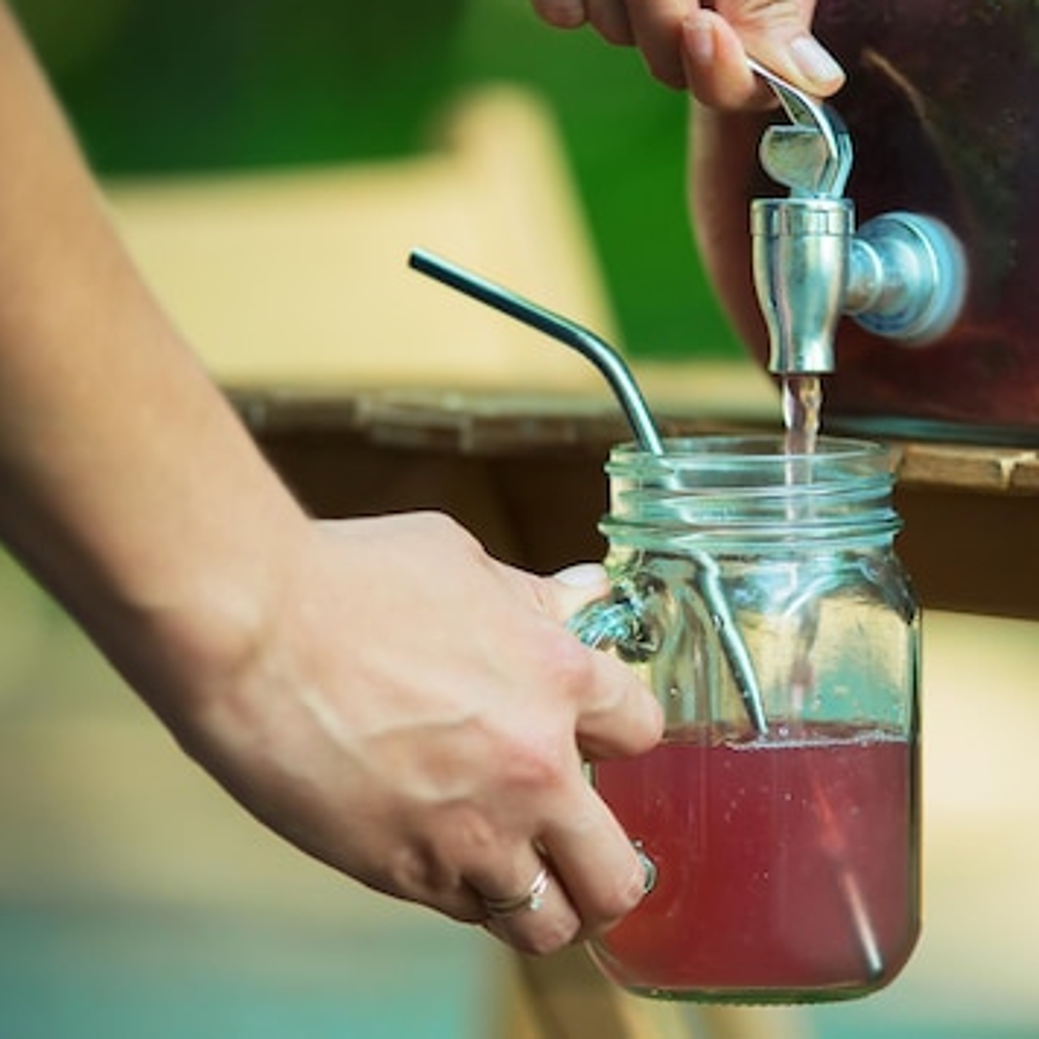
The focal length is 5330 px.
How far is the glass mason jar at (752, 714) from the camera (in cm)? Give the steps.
Opposite edges: (749, 437), (749, 1003)
Physical size ≈ 12.4 cm
Size in the image = 1003 - 437 = 566 px
Depth = focal length * physical size / size in the image = 5330 * 12.4 / 566 = 116.8 cm
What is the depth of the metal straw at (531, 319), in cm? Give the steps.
Opposite edges: (413, 249), (663, 445)
Physical size ≈ 7.1 cm
Size in the image = sqrt((663 - 413)^2 + (445 - 249)^2) = 318 px
Depth = focal length * physical size / size in the image = 5330 * 7.1 / 318 = 119.0 cm
